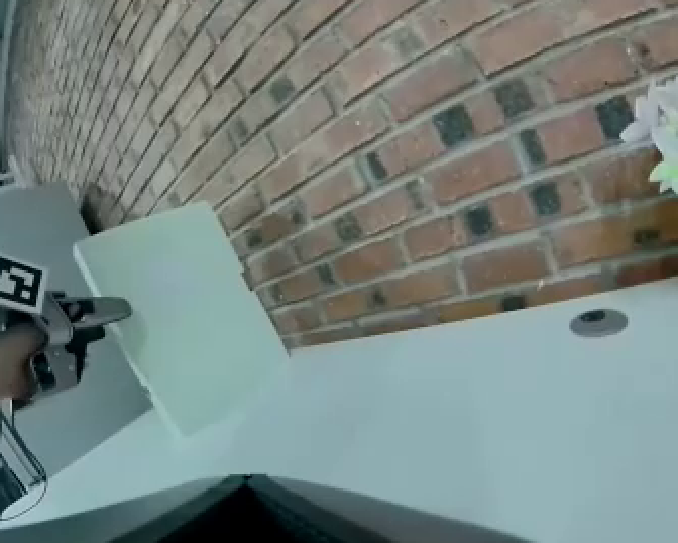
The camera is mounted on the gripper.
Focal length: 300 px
I'd like the distance from the camera to the box located at column 182, row 313. A rough figure will do. Tell me briefly.

The depth is 40 cm.

For the spot at column 200, row 103 and the spot at column 160, row 386, which is farther from the camera? Tell me briefly.

The spot at column 200, row 103 is the more distant one.

For this image, is the camera closer to the spot at column 366, row 259 or not, when compared with the spot at column 111, row 364?

Yes.

